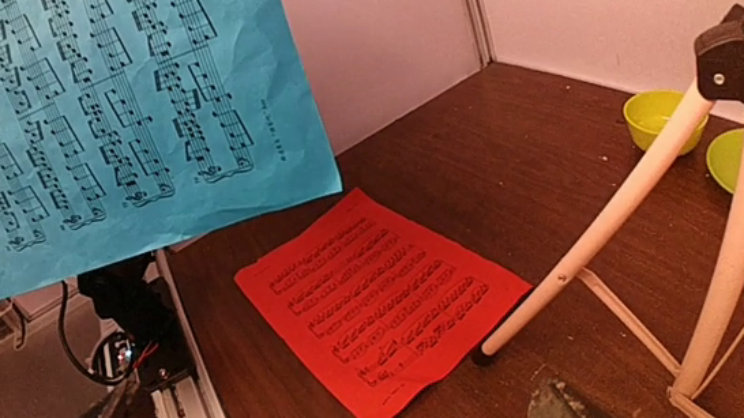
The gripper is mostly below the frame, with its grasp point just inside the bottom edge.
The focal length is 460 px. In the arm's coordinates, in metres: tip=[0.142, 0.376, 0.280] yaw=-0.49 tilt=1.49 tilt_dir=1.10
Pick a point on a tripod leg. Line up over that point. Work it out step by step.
Tripod leg: at (694, 106)
Where the gripper would land: below the picture
Error right in the picture ≈ 0.149 m
Error up in the picture ≈ 0.083 m
Picture right, in the arm's axes = (cos(yaw), sin(yaw)) = (cos(-0.49), sin(-0.49)) = (0.882, -0.471)
Picture up, in the arm's axes = (-sin(yaw), cos(yaw)) = (0.471, 0.882)
Move = error right * picture right + error up * picture up = 0.149 * (0.882, -0.471) + 0.083 * (0.471, 0.882) = (0.171, 0.003) m
New position = tip + move = (0.142, 0.376) + (0.171, 0.003) = (0.313, 0.379) m
Distance to move = sqrt(0.171^2 + 0.003^2) = 0.171 m
Lined up already (within 0.02 m)? 0.171 >= 0.02, so no
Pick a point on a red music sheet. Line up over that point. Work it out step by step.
Red music sheet: at (375, 300)
Where the gripper would land: below the picture
Error right in the picture ≈ -0.044 m
Error up in the picture ≈ 0.291 m
Picture right, in the arm's axes = (cos(yaw), sin(yaw)) = (cos(-0.49), sin(-0.49)) = (0.882, -0.471)
Picture up, in the arm's axes = (-sin(yaw), cos(yaw)) = (0.471, 0.882)
Move = error right * picture right + error up * picture up = -0.044 * (0.882, -0.471) + 0.291 * (0.471, 0.882) = (0.098, 0.277) m
New position = tip + move = (0.142, 0.376) + (0.098, 0.277) = (0.240, 0.653) m
Distance to move = sqrt(0.098^2 + 0.277^2) = 0.294 m
Lined up already (within 0.02 m)? 0.294 >= 0.02, so no
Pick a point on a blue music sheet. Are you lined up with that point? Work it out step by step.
Blue music sheet: at (102, 105)
Where the gripper would land: below the picture
Error right in the picture ≈ -0.079 m
Error up in the picture ≈ 0.108 m
Picture right, in the arm's axes = (cos(yaw), sin(yaw)) = (cos(-0.49), sin(-0.49)) = (0.882, -0.471)
Picture up, in the arm's axes = (-sin(yaw), cos(yaw)) = (0.471, 0.882)
Move = error right * picture right + error up * picture up = -0.079 * (0.882, -0.471) + 0.108 * (0.471, 0.882) = (-0.019, 0.132) m
New position = tip + move = (0.142, 0.376) + (-0.019, 0.132) = (0.123, 0.508) m
Distance to move = sqrt((-0.019)^2 + 0.132^2) = 0.133 m
Lined up (within 0.02 m)? 0.133 >= 0.02, so no
